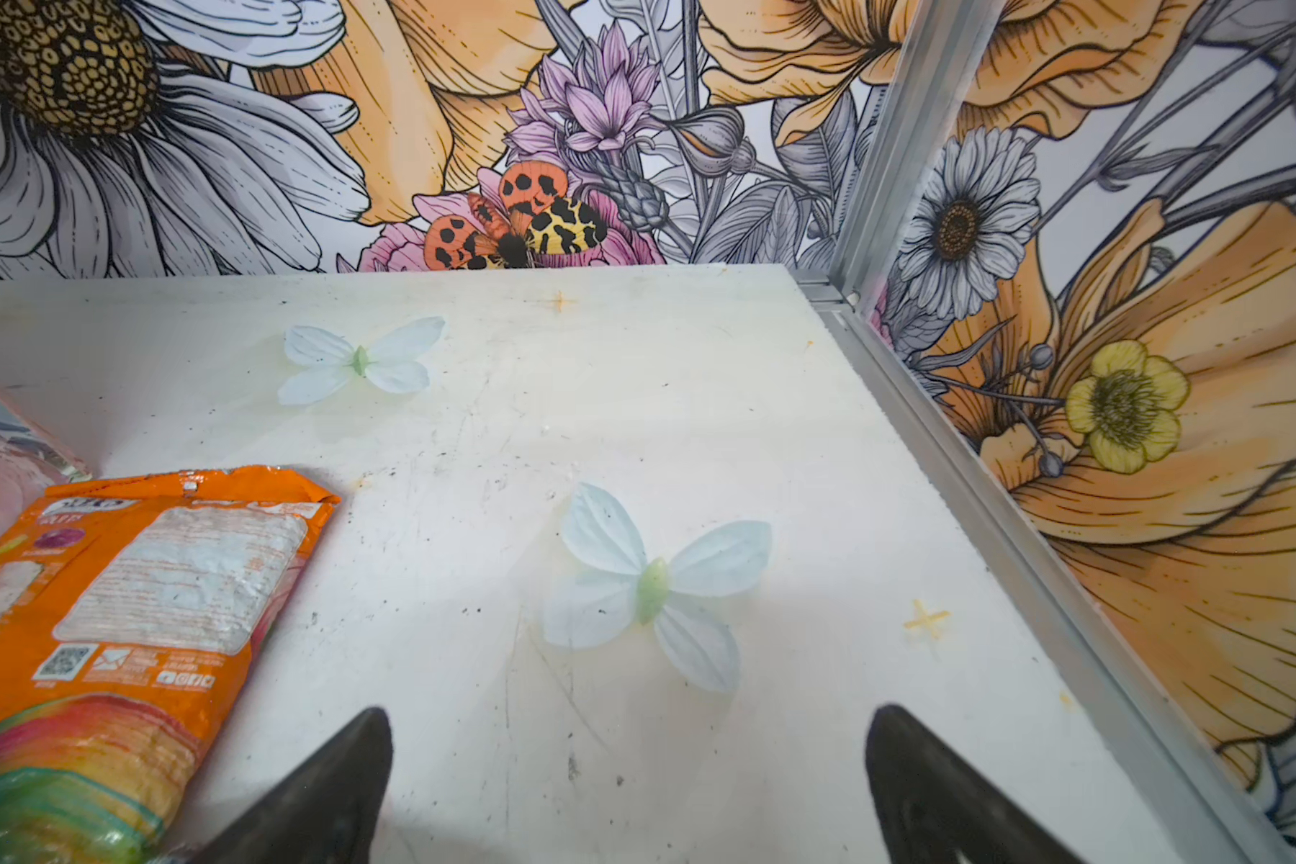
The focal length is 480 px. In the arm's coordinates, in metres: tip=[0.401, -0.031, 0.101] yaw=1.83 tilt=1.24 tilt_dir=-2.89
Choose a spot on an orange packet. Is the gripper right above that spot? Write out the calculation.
Orange packet: at (119, 604)
Spot straight below the gripper: (626, 824)
Gap right in the image ≈ -0.185 m
Gap up in the image ≈ 0.054 m
Image right, in the arm's axes = (cos(yaw), sin(yaw)) = (cos(1.83), sin(1.83)) = (-0.256, 0.967)
Image up, in the arm's axes = (-sin(yaw), cos(yaw)) = (-0.967, -0.256)
Move = gap right · image right + gap up · image up = -0.185 · (-0.256, 0.967) + 0.054 · (-0.967, -0.256) = (-0.005, -0.193) m
Target = tip + move = (0.401, -0.031) + (-0.005, -0.193) = (0.396, -0.224) m
Distance to move = √((-0.005)² + (-0.193)²) = 0.193 m
Lined up (within 0.02 m)? 0.193 ≥ 0.02, so no
